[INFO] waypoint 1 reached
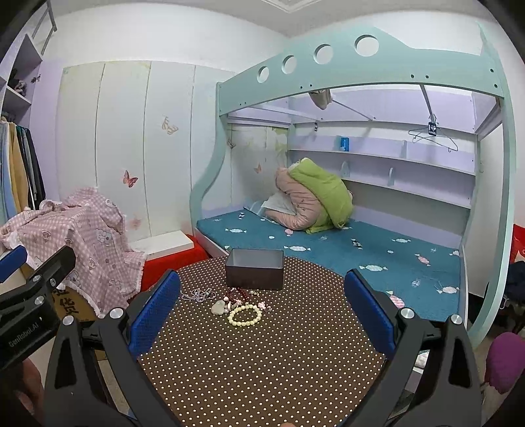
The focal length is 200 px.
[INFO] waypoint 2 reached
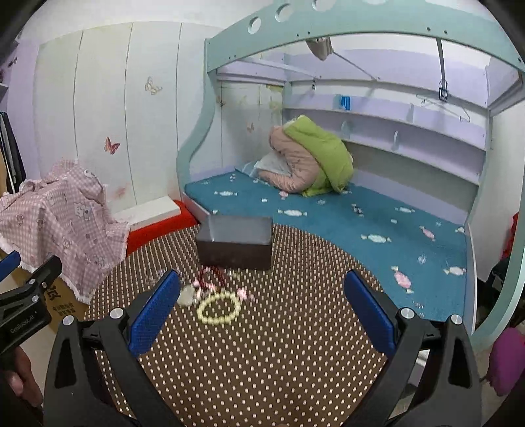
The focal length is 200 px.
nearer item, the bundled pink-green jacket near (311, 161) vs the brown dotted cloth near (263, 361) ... The brown dotted cloth.
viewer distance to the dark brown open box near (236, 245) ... 35.5 centimeters.
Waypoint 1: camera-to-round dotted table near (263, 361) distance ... 28.4 centimeters.
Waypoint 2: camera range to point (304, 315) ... 29.0 centimeters.
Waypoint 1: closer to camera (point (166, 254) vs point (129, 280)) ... Point (129, 280).
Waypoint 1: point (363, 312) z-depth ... 8.1 centimeters.
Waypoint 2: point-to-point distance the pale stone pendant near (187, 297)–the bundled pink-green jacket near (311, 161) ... 121.1 centimeters.
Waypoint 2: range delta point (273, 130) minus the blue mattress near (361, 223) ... 42.7 centimeters.
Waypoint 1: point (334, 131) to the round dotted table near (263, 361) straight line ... 196.8 centimeters.
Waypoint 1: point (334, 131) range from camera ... 178.3 centimeters.
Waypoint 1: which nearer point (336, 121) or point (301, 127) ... Point (336, 121).
